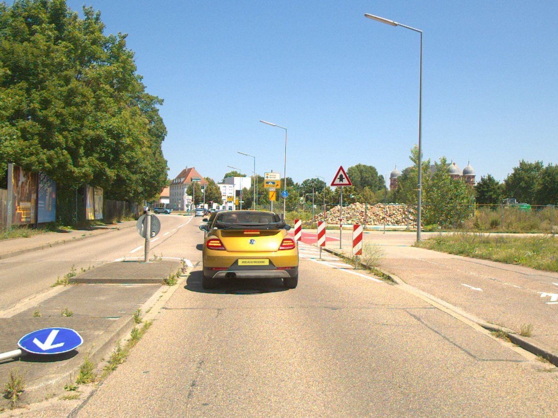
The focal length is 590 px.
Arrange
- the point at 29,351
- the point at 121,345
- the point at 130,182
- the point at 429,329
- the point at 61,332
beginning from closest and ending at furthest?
the point at 29,351 < the point at 61,332 < the point at 121,345 < the point at 429,329 < the point at 130,182

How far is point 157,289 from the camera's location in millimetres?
11088

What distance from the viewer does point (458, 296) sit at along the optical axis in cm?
1016

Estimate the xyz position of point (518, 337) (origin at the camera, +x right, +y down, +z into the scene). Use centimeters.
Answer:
(280, 143, 682)

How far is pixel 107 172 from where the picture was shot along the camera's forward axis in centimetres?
3412

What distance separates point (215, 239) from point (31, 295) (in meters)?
3.34

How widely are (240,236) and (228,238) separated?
0.22m

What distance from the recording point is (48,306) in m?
9.30

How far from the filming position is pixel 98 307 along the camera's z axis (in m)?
9.18

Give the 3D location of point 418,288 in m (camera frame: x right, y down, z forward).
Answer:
(2.68, 1.45, 11.30)

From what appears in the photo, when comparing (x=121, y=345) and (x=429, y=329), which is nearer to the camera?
(x=121, y=345)

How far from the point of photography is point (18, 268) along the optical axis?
1487 centimetres

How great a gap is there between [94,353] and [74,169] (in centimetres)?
2604

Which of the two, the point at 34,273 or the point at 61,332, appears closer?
the point at 61,332

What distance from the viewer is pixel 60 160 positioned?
2862 centimetres

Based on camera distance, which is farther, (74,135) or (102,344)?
(74,135)

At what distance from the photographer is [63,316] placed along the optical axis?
7727 millimetres

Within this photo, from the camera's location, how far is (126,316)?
852 cm

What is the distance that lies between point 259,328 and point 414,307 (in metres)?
2.84

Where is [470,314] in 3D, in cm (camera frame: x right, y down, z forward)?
(277, 146, 847)

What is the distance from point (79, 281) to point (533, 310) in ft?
27.0

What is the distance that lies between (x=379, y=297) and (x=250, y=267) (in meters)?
2.25

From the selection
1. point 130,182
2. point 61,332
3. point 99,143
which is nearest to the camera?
point 61,332
